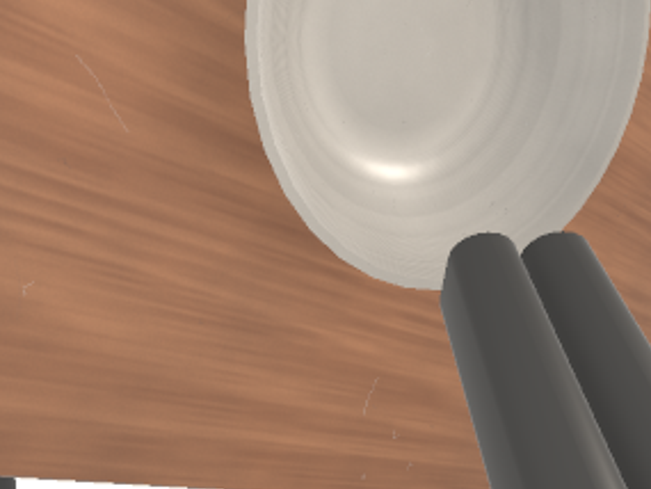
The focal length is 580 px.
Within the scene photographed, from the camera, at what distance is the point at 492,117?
214 mm

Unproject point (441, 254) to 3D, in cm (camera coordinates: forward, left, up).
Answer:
(18.9, -3.7, -0.3)

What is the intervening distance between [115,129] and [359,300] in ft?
0.35

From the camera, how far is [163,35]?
0.15 meters

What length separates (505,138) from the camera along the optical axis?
0.699ft

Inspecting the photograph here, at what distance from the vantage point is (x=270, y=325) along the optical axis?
0.20 metres

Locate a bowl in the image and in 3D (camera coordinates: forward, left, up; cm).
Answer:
(446, 5), at (19.4, -4.2, 8.1)

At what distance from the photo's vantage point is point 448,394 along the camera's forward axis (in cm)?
25.7

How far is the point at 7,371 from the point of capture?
0.520ft

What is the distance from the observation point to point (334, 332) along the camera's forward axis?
215mm

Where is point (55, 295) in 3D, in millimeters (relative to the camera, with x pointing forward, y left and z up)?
(159, 74, -14)

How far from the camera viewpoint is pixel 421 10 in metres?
0.19
